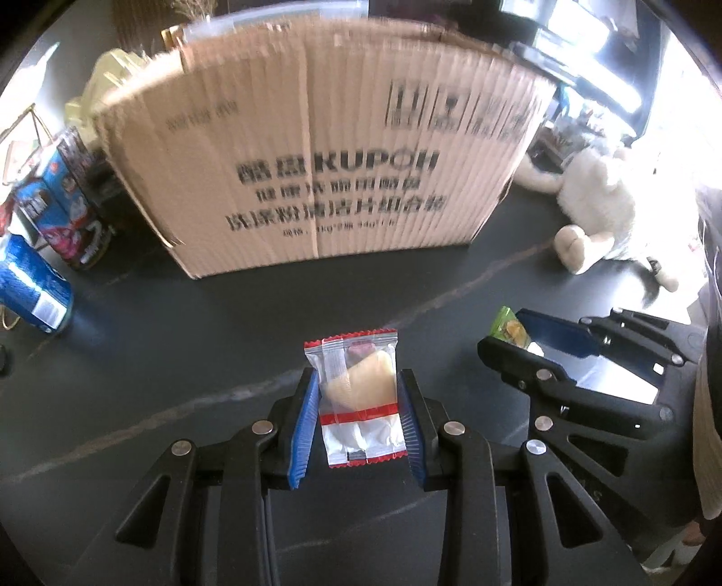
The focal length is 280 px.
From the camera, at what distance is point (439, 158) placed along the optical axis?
5.12 inches

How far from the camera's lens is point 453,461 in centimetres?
6.8

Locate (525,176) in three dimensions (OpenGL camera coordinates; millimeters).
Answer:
(199, 153, -258)

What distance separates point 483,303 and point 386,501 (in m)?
0.15

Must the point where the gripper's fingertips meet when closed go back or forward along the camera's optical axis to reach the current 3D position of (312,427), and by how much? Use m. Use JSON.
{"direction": "back", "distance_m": 0.033}

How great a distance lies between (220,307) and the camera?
183 mm

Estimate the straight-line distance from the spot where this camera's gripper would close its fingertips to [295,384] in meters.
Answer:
0.05

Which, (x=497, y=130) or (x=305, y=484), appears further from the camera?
(x=305, y=484)

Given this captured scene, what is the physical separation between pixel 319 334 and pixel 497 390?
0.420 feet

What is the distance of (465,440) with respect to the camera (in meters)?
0.07

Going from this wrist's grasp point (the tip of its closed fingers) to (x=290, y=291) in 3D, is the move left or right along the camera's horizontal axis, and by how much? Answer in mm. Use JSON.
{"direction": "left", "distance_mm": 47}

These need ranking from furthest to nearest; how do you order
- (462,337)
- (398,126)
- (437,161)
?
(462,337), (437,161), (398,126)

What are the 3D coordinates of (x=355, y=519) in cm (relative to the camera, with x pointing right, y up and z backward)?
(-0.1, -12.5, -12.8)

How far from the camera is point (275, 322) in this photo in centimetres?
18.1

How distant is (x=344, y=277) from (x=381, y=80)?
0.14 metres

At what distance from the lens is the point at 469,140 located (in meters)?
0.12

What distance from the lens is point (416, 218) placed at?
0.18 meters

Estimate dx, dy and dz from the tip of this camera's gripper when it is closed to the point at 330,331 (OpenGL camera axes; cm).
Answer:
(-1.8, 1.8, -5.0)

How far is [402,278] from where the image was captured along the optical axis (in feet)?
0.66

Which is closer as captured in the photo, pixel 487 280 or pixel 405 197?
pixel 405 197

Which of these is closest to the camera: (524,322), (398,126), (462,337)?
(398,126)

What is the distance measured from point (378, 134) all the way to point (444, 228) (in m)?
0.10

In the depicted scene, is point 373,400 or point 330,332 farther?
point 330,332

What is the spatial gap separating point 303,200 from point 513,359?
5.63 inches

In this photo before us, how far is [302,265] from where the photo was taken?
20.2 cm

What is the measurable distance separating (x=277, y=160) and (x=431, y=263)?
0.14m

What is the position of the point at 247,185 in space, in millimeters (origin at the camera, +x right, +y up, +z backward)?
(-57, 62, -125)
